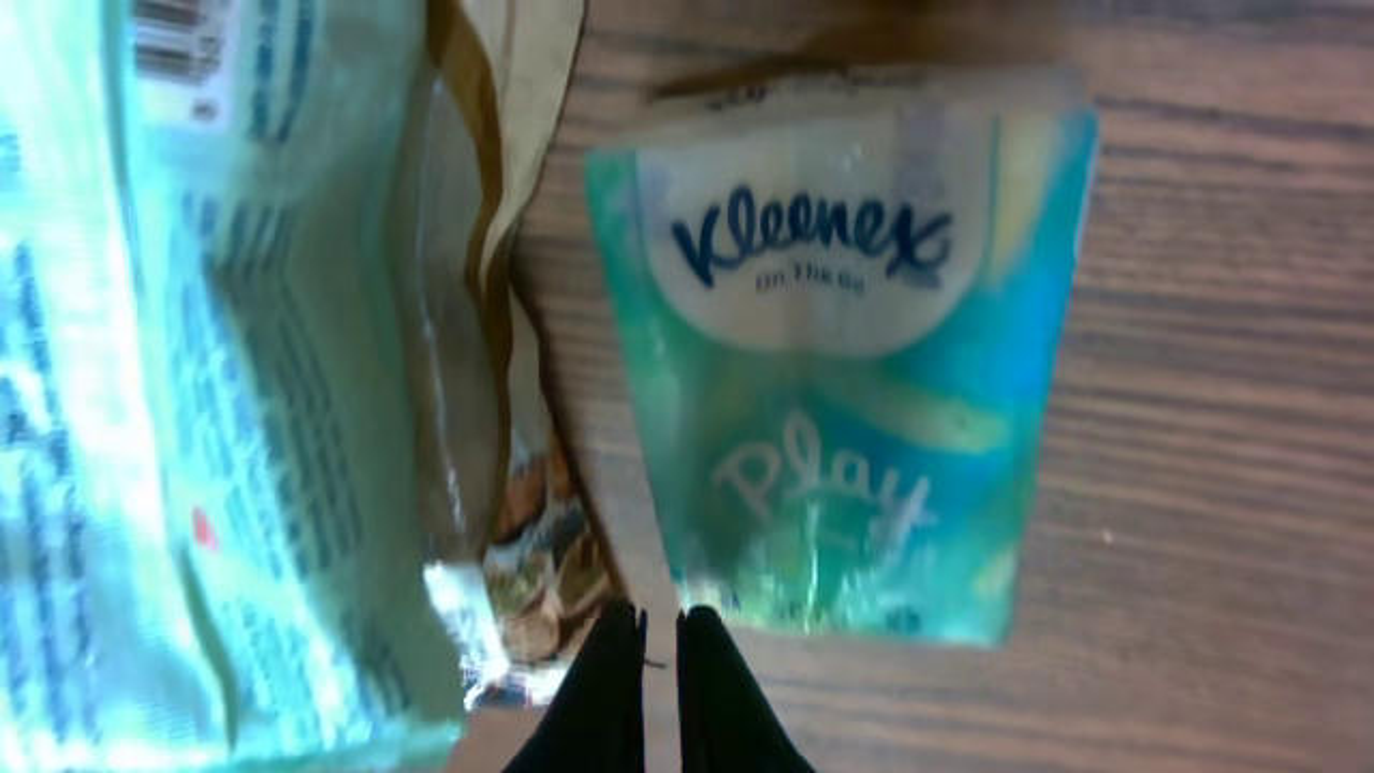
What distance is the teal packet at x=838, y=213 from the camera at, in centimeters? 7.1
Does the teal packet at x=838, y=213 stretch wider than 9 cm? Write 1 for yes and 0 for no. 0
